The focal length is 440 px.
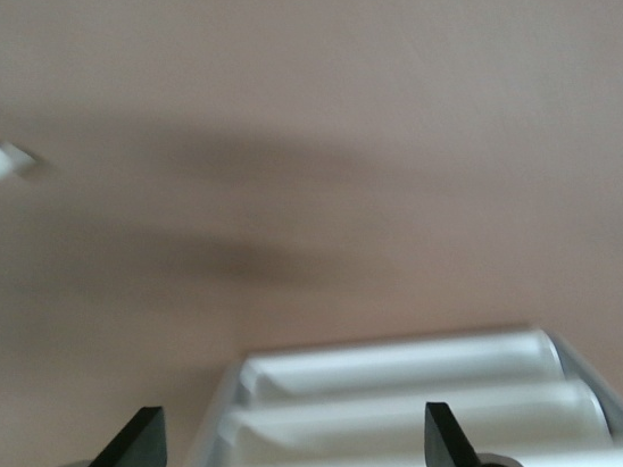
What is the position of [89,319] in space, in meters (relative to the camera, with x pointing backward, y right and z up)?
(-0.392, -0.197, -0.077)

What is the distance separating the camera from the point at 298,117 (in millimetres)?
333

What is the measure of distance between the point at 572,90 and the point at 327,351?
277mm

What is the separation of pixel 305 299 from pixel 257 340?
5.9 cm

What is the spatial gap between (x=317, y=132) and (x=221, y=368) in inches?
8.94

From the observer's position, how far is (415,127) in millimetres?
330

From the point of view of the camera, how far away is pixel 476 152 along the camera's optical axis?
1.090ft

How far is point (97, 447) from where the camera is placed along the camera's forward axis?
43.3 cm

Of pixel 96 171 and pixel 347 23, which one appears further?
pixel 96 171

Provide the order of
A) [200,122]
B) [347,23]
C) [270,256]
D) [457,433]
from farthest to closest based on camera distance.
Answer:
[270,256] > [200,122] > [347,23] > [457,433]

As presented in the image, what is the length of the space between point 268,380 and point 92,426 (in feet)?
0.642

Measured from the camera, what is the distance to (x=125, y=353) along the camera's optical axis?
1.314 feet

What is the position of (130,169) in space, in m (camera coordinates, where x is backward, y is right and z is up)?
(-0.352, -0.142, 0.050)

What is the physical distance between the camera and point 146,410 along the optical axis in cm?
14.5

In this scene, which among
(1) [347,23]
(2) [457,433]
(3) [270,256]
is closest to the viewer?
(2) [457,433]

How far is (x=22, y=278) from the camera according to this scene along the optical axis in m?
0.384

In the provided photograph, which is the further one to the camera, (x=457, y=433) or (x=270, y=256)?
(x=270, y=256)

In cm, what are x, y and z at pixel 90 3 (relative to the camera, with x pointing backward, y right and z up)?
(-31.9, -15.6, 16.2)

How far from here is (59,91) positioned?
33.7cm

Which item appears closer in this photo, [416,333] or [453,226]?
[453,226]

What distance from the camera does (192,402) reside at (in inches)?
16.22

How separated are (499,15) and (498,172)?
11.0 centimetres

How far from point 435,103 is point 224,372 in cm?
29.1
